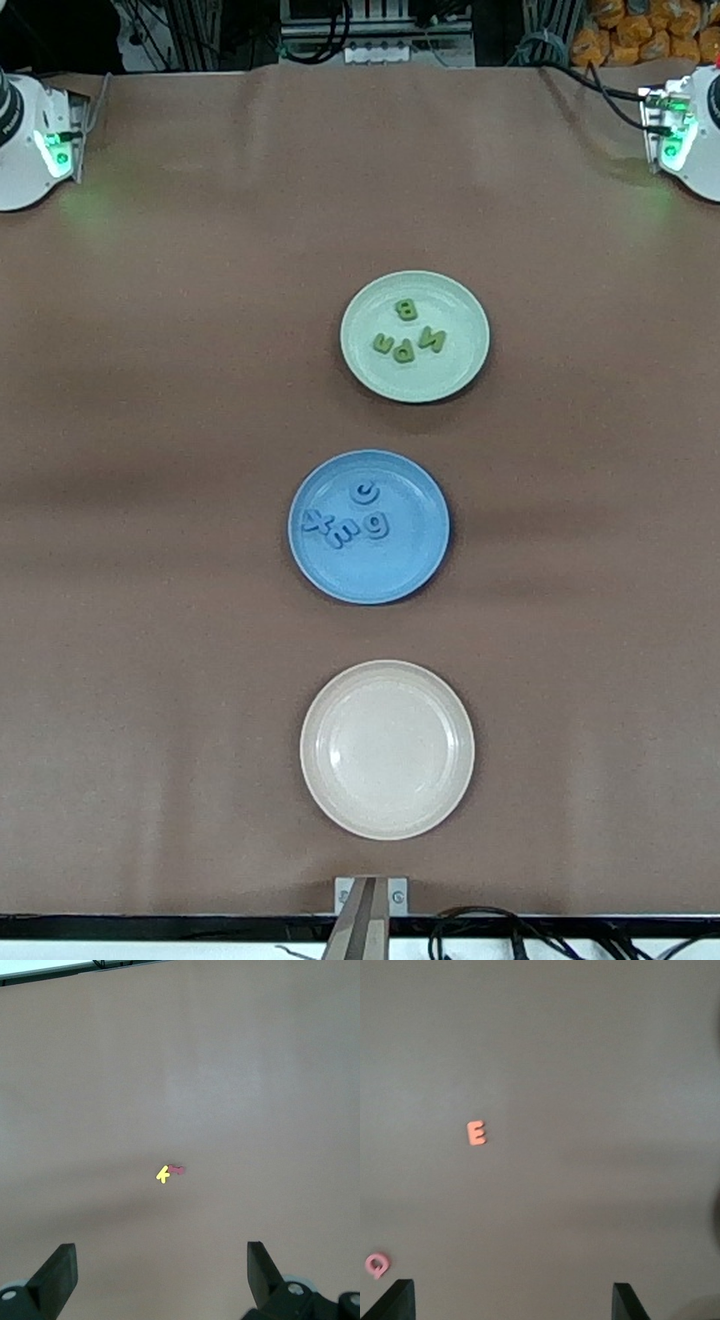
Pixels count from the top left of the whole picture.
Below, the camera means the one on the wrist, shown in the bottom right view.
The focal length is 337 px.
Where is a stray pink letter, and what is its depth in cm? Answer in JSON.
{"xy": [377, 1264], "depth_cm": 49.8}
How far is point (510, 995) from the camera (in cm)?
44.8
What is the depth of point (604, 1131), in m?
0.473
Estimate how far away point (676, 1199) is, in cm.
48.7
